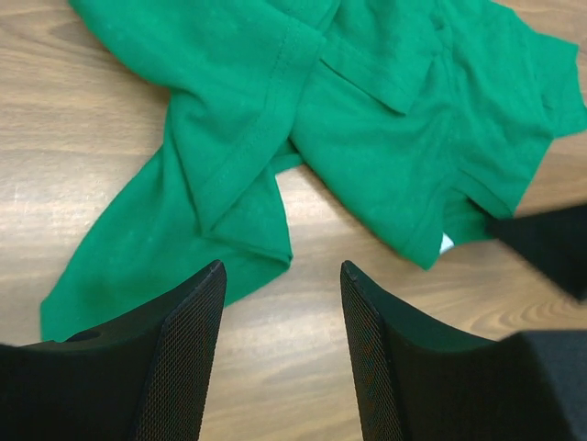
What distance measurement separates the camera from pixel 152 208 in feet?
0.667

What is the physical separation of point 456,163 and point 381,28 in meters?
0.124

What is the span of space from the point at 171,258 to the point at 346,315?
0.378ft

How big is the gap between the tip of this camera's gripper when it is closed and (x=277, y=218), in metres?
0.075

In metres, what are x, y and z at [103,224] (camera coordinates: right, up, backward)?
(-0.104, 0.000, -0.193)

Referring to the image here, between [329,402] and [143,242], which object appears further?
[329,402]

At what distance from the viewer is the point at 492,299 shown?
0.320 metres

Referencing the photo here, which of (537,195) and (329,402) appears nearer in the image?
(329,402)

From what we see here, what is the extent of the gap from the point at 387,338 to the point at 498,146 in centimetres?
31.1

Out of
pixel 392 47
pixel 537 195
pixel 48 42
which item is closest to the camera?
pixel 48 42

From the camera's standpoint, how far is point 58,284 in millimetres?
186

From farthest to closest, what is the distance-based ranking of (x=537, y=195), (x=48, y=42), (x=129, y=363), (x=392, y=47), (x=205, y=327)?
(x=537, y=195)
(x=392, y=47)
(x=48, y=42)
(x=205, y=327)
(x=129, y=363)

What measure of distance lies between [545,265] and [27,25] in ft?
1.079

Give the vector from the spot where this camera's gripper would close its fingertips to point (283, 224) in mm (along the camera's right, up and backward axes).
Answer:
(-1, 19, -73)

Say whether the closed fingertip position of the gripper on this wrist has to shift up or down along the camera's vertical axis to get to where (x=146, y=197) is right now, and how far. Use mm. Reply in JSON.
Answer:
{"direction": "up", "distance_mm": 34}

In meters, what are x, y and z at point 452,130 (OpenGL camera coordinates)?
(0.125, 0.076, -0.285)

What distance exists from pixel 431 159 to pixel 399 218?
0.056 meters

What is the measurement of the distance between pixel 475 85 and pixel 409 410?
12.29 inches

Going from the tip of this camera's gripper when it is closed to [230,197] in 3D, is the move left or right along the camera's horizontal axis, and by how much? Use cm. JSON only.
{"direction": "left", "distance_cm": 3.1}

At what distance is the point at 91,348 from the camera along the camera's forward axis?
0.202ft

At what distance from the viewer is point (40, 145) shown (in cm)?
18.9

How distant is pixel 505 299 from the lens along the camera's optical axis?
327 millimetres

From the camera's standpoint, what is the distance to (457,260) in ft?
0.998

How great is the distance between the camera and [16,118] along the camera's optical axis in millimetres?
185

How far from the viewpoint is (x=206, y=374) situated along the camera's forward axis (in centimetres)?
12.2

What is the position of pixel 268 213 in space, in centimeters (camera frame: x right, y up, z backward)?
(-1.7, 0.7, -21.8)

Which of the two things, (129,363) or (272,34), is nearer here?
(129,363)
